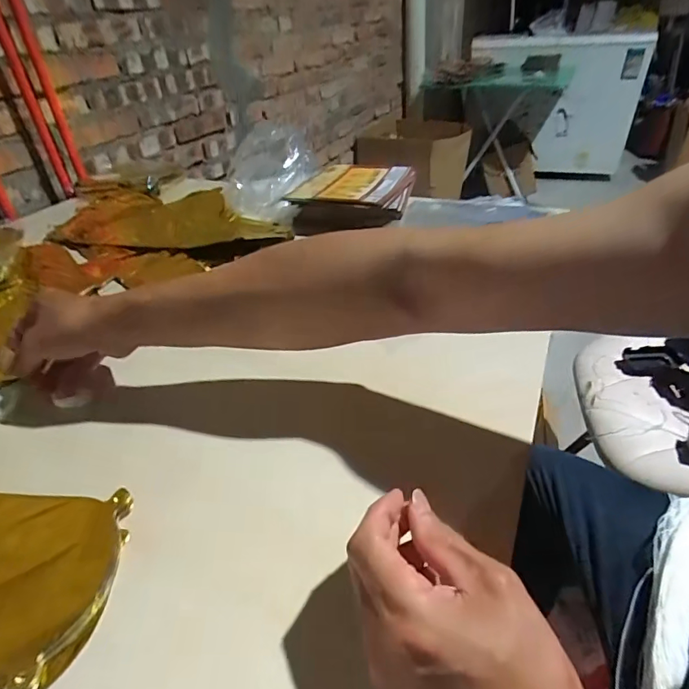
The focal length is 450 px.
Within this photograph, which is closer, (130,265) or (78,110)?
(130,265)

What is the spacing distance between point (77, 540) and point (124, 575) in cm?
5.0

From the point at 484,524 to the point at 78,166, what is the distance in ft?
3.850

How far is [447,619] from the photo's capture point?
195 millimetres

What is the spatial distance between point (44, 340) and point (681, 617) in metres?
0.649

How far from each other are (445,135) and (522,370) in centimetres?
198.8

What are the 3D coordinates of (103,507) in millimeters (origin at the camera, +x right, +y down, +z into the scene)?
(-178, 120, 330)

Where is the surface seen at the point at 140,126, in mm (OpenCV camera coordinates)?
(-559, -597, 1223)

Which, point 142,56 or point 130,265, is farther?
point 142,56

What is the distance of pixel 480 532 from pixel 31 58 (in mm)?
1178

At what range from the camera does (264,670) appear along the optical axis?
0.807 ft

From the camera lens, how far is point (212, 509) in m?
0.334

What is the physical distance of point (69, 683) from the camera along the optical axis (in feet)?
0.790

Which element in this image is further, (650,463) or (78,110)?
(78,110)

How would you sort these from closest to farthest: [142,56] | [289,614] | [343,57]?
[289,614] → [142,56] → [343,57]

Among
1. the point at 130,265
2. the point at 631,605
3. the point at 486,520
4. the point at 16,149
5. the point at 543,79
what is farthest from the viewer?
the point at 543,79

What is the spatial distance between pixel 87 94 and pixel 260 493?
114.9 cm

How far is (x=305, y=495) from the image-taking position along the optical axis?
13.27 inches

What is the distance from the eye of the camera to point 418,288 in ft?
1.011

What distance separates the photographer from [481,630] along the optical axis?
0.642 feet

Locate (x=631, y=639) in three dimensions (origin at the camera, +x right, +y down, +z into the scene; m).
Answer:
(0.291, 0.299, 0.453)

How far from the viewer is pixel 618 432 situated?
0.799 meters

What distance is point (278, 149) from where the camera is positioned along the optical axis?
78.4cm
